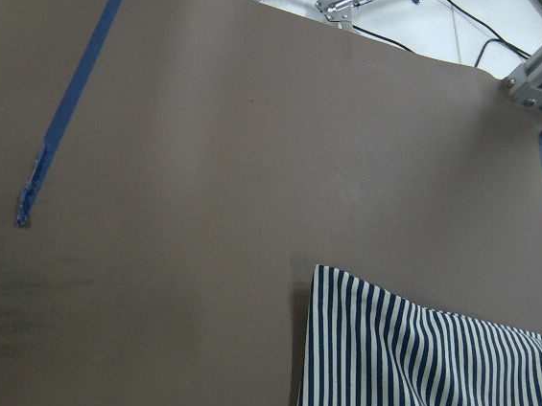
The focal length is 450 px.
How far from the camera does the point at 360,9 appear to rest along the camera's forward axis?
2.042 ft

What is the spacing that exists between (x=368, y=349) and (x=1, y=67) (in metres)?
0.304

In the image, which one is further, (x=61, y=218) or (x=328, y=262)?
(x=328, y=262)

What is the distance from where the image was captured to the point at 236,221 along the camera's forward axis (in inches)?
11.66

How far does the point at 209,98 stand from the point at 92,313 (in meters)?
0.176

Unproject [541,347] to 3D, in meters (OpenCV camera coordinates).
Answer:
(0.192, 0.103, 0.310)

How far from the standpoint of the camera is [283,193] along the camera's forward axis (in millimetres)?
317

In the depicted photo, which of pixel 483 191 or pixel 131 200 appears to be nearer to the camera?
pixel 131 200

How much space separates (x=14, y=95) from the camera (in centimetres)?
29.6

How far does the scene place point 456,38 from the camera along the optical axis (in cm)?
65.3

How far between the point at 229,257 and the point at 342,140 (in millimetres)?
140

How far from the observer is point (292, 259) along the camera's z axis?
0.966ft

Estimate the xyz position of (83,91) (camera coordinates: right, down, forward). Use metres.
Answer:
(-0.129, -0.077, 0.312)

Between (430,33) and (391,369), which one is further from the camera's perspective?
(430,33)

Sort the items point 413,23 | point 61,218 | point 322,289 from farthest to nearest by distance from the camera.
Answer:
point 413,23, point 322,289, point 61,218

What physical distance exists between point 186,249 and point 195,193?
40 millimetres

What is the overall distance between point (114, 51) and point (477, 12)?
0.602m

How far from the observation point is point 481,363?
0.290 m

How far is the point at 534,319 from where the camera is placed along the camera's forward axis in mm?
323

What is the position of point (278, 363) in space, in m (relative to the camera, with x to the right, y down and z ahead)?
(0.005, 0.094, 0.260)

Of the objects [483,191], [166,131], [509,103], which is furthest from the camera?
[509,103]

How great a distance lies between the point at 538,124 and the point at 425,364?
287mm

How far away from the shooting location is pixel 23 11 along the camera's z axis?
1.085ft
